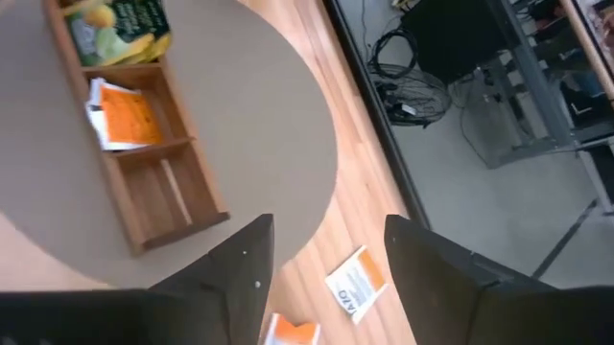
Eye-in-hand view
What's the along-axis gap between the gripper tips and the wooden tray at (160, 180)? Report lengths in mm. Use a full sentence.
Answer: Counting only the direction the gripper points, the wooden tray at (160, 180) is ahead of the jaw tips by 183 mm.
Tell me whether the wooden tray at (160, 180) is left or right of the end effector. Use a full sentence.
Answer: Measured against the claw, the wooden tray at (160, 180) lies left.
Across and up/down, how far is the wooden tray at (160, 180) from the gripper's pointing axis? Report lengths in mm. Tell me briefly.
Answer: It's 150 mm to the left and 56 mm down.
